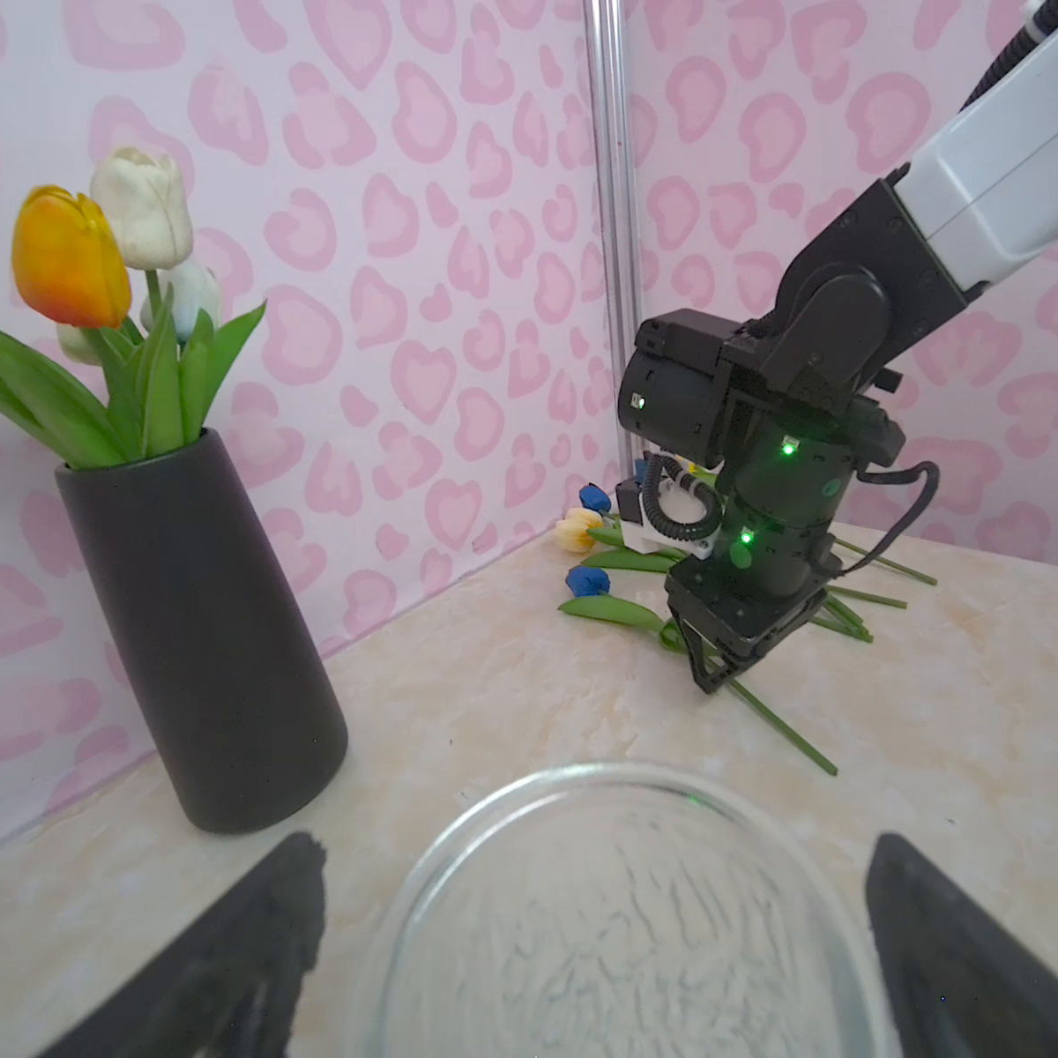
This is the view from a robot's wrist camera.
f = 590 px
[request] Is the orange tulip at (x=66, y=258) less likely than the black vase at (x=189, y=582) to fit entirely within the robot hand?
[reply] no
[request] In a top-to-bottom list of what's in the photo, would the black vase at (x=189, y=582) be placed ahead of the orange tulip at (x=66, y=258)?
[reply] no
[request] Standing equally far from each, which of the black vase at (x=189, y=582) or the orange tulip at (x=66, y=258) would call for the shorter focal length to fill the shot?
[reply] the black vase
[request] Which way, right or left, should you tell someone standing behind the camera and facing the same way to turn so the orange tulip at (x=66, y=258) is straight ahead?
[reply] left
